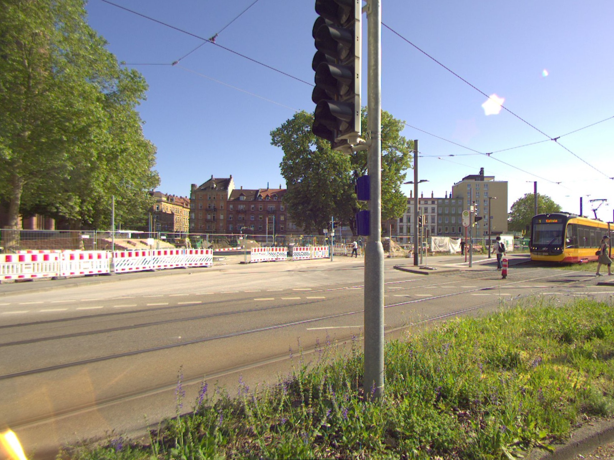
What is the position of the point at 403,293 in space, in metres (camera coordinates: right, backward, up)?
(2.66, -10.27, -1.67)

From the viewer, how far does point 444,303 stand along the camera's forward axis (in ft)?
28.6

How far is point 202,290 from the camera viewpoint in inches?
430

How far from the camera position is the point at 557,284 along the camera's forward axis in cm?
1264

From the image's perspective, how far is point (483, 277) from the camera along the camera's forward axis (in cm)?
1464

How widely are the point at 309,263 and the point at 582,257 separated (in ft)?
63.7

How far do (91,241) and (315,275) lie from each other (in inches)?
2090

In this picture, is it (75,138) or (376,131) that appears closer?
(376,131)

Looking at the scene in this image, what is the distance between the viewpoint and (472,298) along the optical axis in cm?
944

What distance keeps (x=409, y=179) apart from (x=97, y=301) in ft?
59.5

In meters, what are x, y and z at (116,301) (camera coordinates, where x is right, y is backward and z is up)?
(-4.46, -9.02, -1.61)

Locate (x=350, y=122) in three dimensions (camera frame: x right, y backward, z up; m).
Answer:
(0.32, -2.77, 0.76)

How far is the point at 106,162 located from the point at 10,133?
544 centimetres

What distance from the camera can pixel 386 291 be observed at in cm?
1056

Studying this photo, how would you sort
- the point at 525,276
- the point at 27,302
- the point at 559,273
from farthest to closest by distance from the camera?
the point at 559,273 → the point at 525,276 → the point at 27,302

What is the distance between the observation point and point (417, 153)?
2219cm

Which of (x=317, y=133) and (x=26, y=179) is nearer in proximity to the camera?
(x=317, y=133)

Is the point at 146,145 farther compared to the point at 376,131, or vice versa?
the point at 146,145

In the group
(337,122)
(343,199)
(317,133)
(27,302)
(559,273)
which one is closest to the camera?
(337,122)

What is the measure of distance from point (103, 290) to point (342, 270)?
33.4 feet

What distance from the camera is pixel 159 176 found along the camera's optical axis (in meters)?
45.1

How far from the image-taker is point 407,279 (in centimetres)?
1388

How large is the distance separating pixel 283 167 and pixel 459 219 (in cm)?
3319
